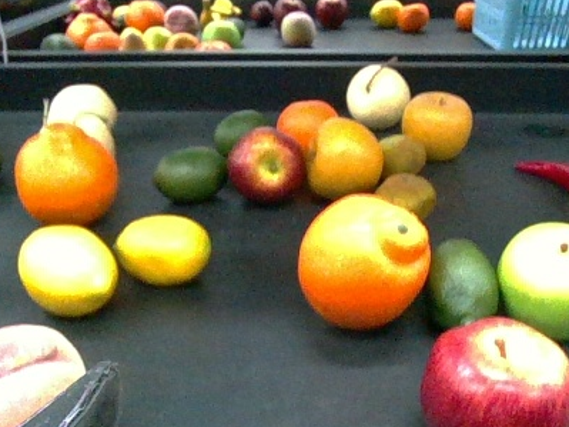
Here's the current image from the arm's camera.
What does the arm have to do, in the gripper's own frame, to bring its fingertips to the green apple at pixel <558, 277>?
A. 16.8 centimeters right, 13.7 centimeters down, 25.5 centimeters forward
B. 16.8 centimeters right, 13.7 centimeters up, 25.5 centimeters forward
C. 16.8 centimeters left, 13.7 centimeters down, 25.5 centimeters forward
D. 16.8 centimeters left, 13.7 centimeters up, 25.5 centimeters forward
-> A
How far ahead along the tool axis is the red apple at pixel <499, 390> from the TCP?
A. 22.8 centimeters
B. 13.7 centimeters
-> B
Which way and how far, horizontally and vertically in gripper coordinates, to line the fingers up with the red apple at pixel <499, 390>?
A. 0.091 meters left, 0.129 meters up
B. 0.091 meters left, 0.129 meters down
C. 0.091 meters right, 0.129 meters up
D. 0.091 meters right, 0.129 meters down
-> D
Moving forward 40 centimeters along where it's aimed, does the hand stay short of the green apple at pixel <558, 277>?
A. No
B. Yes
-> A
